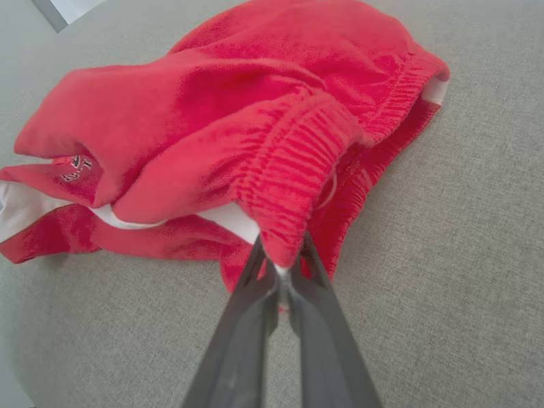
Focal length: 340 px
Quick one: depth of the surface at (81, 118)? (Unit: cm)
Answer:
16.9
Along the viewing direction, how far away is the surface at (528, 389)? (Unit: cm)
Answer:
11.8
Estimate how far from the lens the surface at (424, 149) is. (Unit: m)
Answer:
0.193
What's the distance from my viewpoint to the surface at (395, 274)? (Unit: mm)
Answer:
158
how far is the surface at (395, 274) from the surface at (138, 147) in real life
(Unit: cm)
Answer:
13.3
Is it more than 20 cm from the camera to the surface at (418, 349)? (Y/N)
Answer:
N
